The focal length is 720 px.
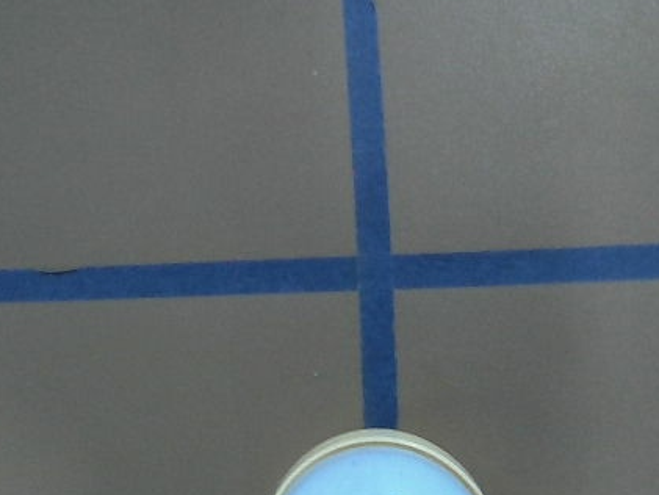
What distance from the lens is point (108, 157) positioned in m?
0.208

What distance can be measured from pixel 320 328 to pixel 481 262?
0.157ft

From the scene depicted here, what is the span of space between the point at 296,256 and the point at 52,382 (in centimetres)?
7.9

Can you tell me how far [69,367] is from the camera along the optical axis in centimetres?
20.3

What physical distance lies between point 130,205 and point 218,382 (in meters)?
0.057

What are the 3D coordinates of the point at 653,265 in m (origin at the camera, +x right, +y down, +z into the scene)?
(0.087, 0.005, 0.199)

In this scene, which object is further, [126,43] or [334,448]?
[126,43]

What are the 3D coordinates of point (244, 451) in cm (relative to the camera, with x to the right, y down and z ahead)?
(-2.4, 5.7, 20.0)

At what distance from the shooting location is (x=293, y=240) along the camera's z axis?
0.204m

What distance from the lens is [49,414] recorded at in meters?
0.202

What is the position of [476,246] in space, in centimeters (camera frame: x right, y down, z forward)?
(4.0, 0.0, 20.2)

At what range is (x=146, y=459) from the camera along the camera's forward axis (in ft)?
0.657

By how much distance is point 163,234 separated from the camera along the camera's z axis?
0.672 feet

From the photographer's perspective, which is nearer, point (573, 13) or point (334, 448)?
point (334, 448)

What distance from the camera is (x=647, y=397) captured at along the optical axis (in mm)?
197

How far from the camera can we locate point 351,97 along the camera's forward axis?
205 mm

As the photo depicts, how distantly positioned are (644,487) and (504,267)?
0.068 metres

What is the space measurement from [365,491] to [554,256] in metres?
0.084

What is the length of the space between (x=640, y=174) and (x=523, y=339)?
0.055 meters

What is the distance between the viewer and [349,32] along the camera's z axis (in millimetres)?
206

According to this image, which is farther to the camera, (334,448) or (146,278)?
(146,278)
